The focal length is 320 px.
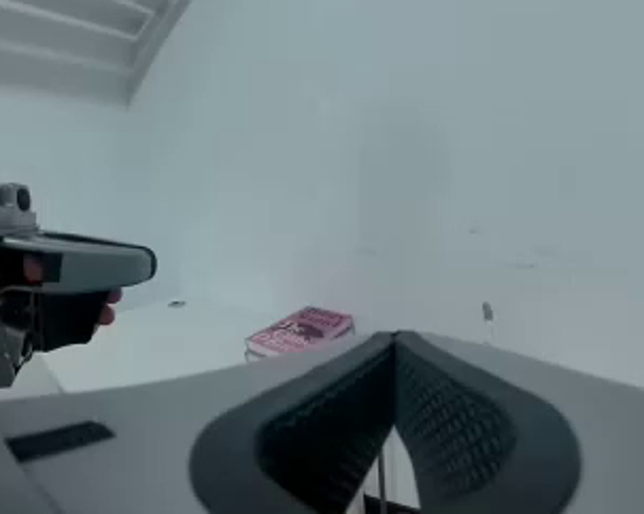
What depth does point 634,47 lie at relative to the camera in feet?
1.283

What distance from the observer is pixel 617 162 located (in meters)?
0.491

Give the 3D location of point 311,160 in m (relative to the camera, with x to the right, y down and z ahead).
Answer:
(-0.036, -0.272, 0.897)

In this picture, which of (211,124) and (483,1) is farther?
(211,124)

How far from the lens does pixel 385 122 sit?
2.470ft

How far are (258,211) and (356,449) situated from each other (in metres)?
0.989

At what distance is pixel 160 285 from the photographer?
1457 millimetres

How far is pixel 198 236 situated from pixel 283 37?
78.3cm

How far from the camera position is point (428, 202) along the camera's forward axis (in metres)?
0.747

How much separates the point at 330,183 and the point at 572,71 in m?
0.685

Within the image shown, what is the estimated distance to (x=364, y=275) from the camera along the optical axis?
88.9cm

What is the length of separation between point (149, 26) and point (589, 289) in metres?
1.985

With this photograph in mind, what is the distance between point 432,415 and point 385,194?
74.9 cm

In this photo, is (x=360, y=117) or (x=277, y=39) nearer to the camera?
(x=360, y=117)

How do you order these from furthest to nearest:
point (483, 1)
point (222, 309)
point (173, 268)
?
point (173, 268)
point (222, 309)
point (483, 1)

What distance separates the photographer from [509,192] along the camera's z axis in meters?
0.638

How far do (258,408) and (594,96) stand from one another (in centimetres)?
81.0

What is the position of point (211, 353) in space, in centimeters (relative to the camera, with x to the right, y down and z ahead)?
(-30.3, 26.9, 91.0)

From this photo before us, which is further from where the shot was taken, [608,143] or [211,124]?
[211,124]

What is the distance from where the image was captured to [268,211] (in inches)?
40.18

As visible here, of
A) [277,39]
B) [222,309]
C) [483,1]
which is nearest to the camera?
[483,1]

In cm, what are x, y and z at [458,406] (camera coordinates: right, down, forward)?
(3.4, 4.1, 8.0)

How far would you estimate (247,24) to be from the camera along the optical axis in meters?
0.928
